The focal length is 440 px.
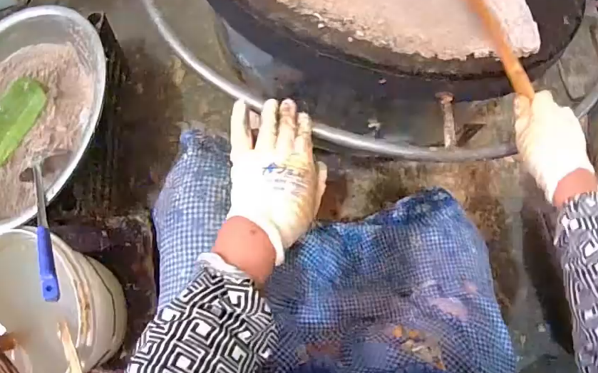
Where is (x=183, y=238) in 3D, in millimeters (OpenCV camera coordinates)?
(-130, 56, 477)

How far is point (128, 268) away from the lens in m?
0.80

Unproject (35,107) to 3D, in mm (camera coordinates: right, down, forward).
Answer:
(-494, -152, 699)

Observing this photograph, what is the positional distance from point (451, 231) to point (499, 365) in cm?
20.6

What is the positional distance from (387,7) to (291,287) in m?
0.38

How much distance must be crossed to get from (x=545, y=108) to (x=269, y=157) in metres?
0.30

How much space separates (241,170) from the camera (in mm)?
435

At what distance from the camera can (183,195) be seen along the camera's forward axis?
0.49 metres

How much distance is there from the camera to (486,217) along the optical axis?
1.00 m

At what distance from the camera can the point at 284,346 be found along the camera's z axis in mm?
464

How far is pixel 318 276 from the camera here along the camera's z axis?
57.0 centimetres

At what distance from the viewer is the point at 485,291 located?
0.53 meters

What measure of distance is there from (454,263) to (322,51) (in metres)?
0.33

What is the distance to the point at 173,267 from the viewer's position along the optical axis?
475 millimetres

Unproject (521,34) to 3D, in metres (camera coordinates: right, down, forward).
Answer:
(0.275, -0.202, 0.485)

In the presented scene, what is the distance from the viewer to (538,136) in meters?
0.41

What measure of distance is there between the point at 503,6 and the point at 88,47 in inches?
25.91
